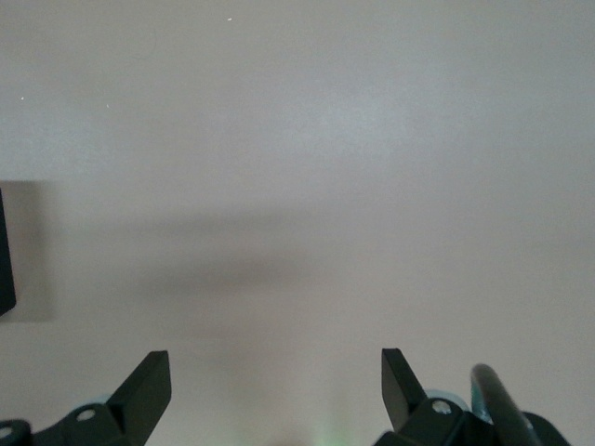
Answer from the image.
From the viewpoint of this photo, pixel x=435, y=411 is 11 centimeters away.
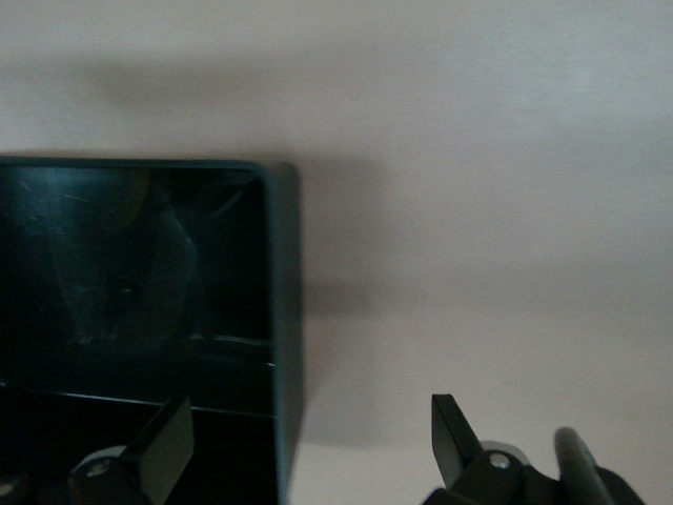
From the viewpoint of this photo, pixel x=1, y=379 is 36 centimeters away.
